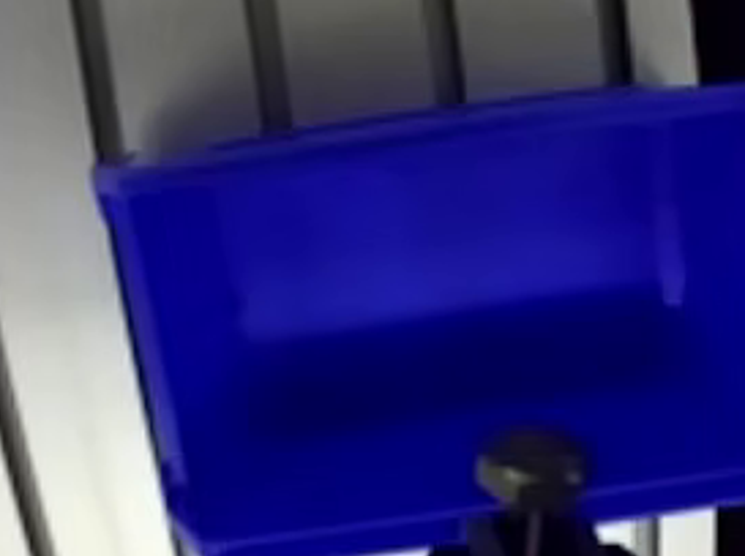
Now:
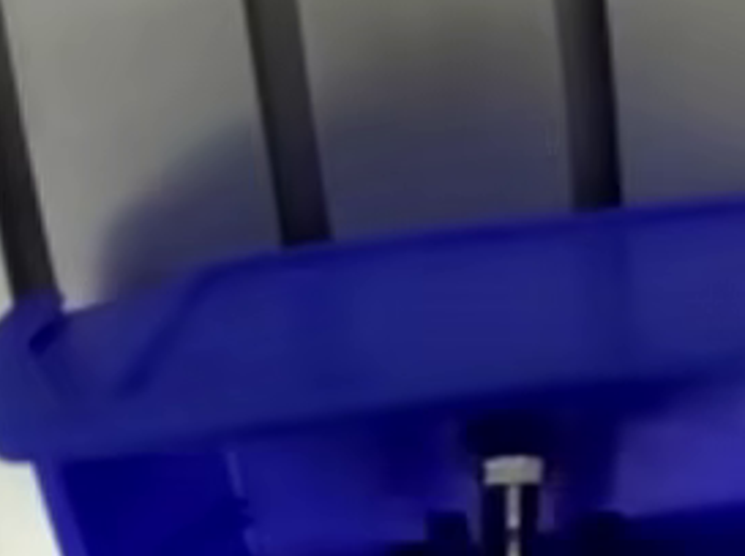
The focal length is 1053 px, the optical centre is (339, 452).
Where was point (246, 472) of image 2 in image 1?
[238, 270]
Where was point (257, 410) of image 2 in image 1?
[258, 151]
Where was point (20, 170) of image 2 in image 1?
[103, 85]
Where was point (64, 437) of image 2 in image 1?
[158, 172]
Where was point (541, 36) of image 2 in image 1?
[413, 4]
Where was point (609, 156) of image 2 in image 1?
[457, 74]
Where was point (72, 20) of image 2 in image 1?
out of view
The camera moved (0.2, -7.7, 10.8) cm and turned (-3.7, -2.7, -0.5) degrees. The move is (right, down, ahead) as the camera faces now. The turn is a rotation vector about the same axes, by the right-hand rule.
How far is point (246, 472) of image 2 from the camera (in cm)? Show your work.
Match in image 1: (238, 270)
Lens distortion: small
Without the rotation = (238, 270) rotated by (3.7, 2.7, 0.5) degrees = (289, 199)
Disparity in y = 199 − 472 = -273 px
Pixels from centre = 199 − 452 = -253 px
Depth = (focal length × move down − pixels from centre × move ahead) / disparity = (1053 × (-7.7) − (-253) × 10.8) / (-273) = (-8108.1 − (-2732.4)) / (-273) = -5375.7 / (-273) = 19.7 cm
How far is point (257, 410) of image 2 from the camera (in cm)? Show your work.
Match in image 1: (258, 151)
Lens distortion: too large to triangulate
Estimated depth ≈ 11.3 cm
